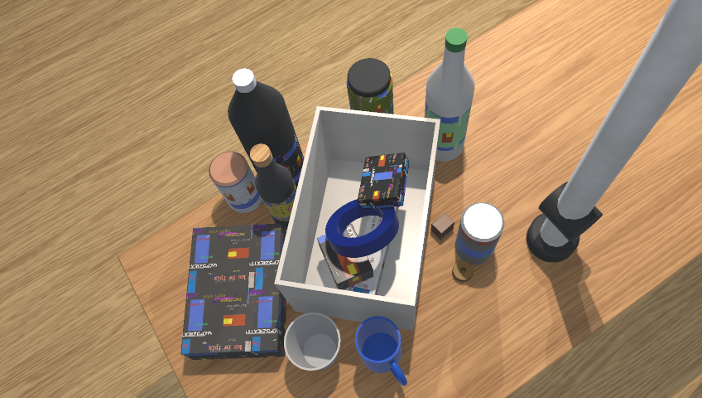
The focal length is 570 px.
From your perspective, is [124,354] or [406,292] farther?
[124,354]

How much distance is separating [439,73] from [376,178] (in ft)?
0.612

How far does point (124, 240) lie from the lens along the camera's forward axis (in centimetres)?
173.7

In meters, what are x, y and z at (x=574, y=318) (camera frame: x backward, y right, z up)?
(-0.915, 0.360, -0.193)

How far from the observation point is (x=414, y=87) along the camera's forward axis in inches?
44.25

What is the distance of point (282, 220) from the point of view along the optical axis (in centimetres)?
98.2

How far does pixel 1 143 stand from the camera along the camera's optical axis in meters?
1.926

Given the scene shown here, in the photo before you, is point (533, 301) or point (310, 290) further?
point (533, 301)

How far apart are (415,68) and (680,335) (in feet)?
3.632

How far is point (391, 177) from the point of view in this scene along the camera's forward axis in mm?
879

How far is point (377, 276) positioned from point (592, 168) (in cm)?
38.3

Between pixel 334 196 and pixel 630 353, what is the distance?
0.966m

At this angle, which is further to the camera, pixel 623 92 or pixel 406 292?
pixel 406 292

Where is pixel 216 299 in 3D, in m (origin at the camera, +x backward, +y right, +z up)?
(-0.917, -0.217, -0.163)

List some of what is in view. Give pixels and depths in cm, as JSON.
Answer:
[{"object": "bottle", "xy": [450, 96], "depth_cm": 87.2}, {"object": "box", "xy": [234, 293], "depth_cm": 91.8}, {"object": "mug", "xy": [380, 347], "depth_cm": 92.0}]

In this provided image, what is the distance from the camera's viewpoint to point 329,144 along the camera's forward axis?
102.1 centimetres

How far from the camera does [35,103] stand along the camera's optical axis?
6.507 ft

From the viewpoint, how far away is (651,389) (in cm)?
143.8
